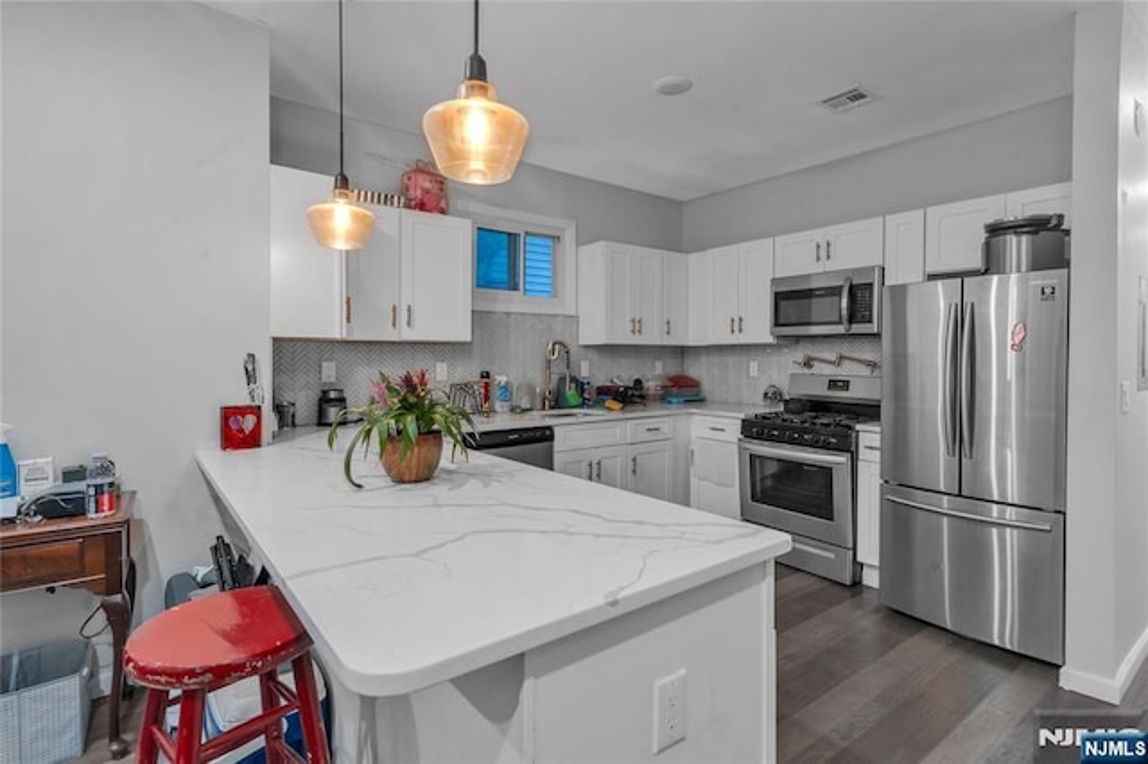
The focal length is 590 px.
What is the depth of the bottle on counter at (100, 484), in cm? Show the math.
Endpoints: (101, 454), (103, 514)
True span: about 21.0 cm
Span in pixels = sqrt((103 - 101)^2 + (514 - 454)^2) = 60 px
Depth = focal length * true span / span in pixels = 590 * 21.0 / 60 = 206.5 cm
